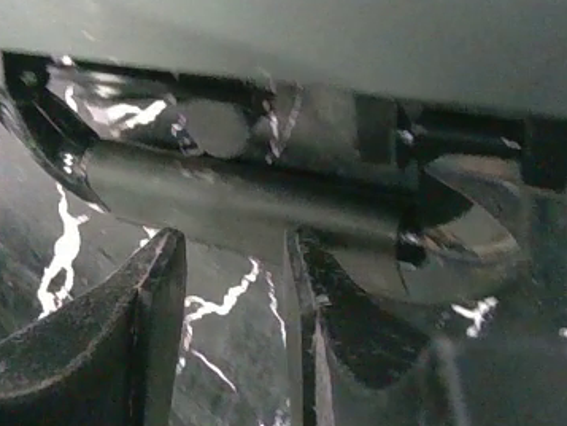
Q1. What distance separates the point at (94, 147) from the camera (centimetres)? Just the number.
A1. 18.2

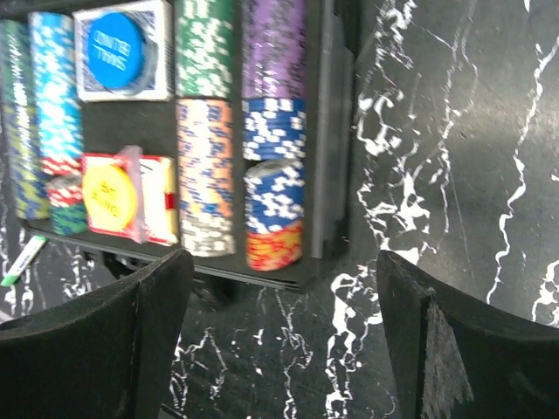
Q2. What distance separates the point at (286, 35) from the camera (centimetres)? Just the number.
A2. 21.8

